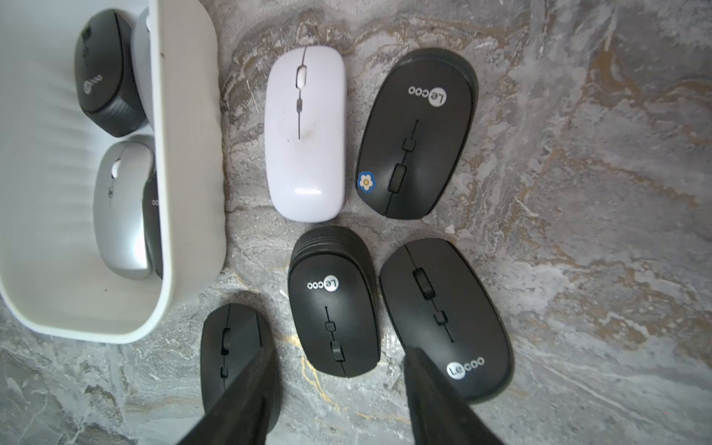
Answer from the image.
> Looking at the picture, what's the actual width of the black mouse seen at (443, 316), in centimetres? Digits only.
5.7
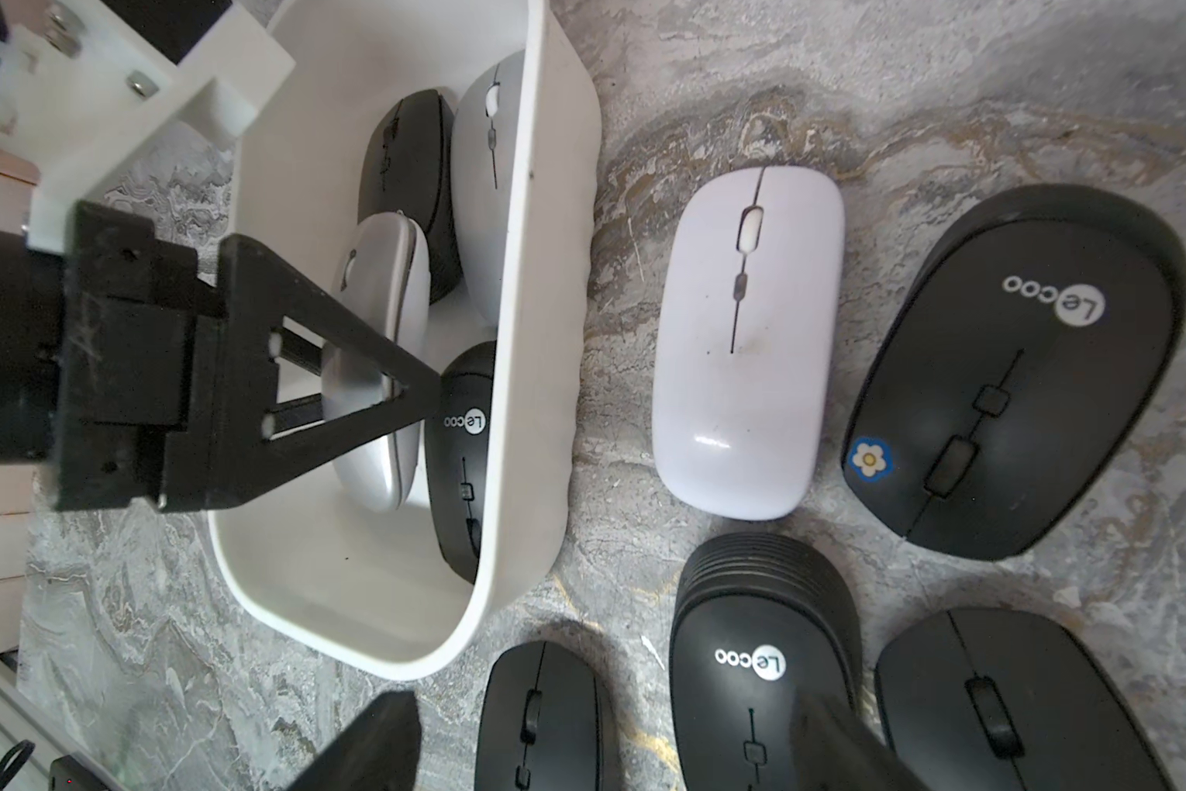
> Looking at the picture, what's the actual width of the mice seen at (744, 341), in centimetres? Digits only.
5.6
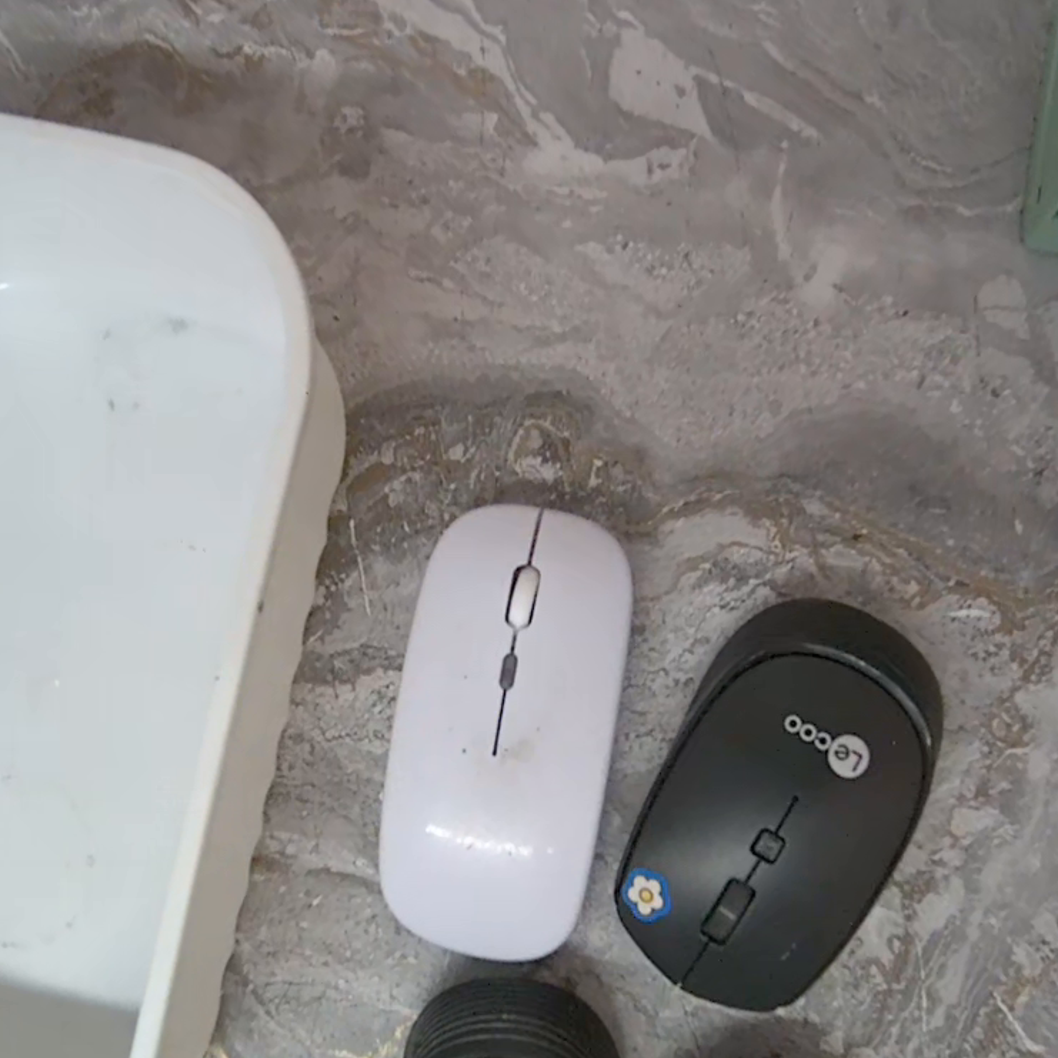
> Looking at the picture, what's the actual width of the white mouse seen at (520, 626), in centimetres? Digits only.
5.6
